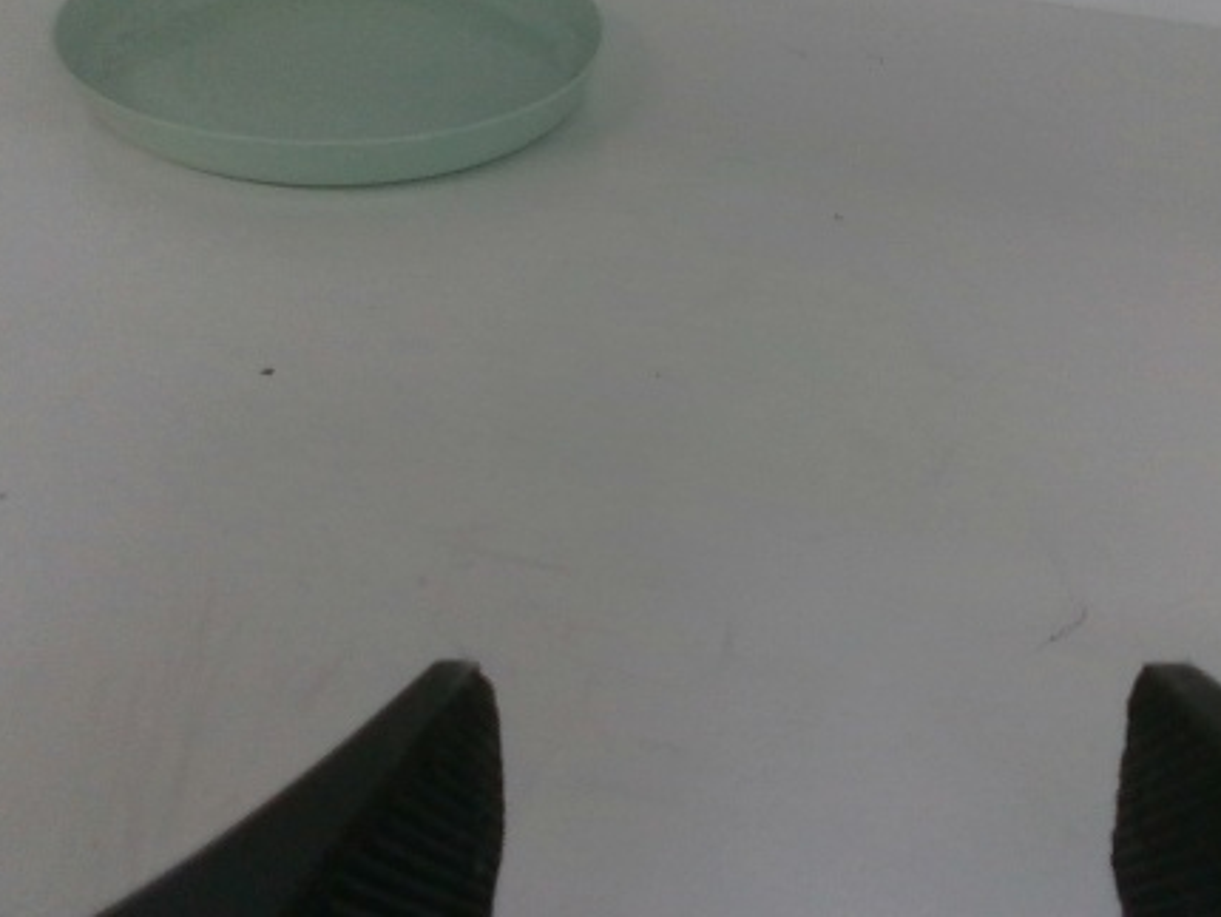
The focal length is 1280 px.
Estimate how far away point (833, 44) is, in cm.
53.9
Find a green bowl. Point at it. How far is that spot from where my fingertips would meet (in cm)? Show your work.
Where the fingertips would meet: at (824, 745), depth ~ 11.9 cm
Green bowl: at (330, 52), depth ~ 47.9 cm
Ahead = object depth - fingertip depth = 47.9 - 11.9 = 36.0 cm
Right of the fingertips ~ -16.4 cm
Down from the fingertips ~ -16.2 cm
Distance = sqrt(ahead**2 + right**2 + down**2) = sqrt(36.0**2 + (-16.4)**2 + (-16.2)**2) = 42.7 cm
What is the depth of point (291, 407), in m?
0.327
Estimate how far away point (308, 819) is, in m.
0.085
